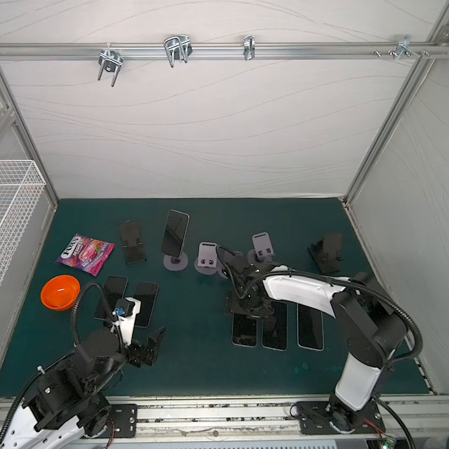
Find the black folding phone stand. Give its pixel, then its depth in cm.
(134, 241), 104.4 cm
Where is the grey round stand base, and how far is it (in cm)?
(172, 263), 105.4 cm
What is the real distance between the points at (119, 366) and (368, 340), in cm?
45.6
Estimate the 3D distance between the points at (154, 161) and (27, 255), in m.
0.560
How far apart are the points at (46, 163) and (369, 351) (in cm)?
111.9
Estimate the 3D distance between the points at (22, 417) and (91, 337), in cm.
16.1
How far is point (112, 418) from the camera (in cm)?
74.8
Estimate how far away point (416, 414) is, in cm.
77.8
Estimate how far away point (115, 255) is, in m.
1.078
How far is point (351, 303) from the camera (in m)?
0.496
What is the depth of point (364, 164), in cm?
113.3
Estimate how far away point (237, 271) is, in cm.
76.3
